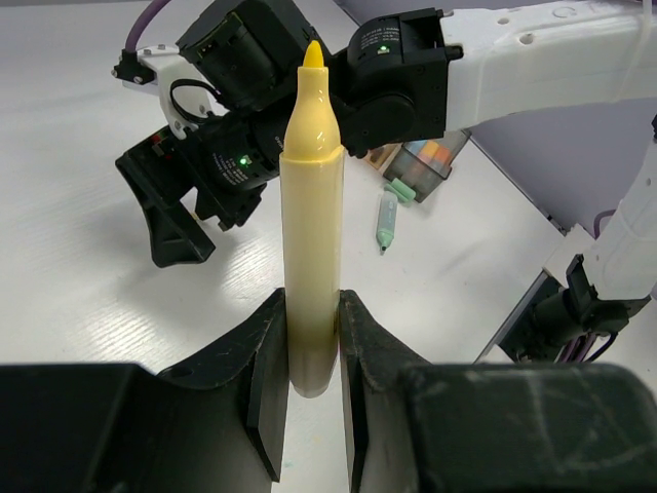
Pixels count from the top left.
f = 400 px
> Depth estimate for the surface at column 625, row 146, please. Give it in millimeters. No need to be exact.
660mm
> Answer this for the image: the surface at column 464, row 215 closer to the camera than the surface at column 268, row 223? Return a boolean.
false
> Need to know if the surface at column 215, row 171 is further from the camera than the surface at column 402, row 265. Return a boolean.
false
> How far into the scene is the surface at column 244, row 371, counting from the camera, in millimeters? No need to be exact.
75mm
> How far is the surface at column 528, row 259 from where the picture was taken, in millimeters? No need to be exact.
653mm
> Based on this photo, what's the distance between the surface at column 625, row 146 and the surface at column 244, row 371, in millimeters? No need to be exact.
798mm
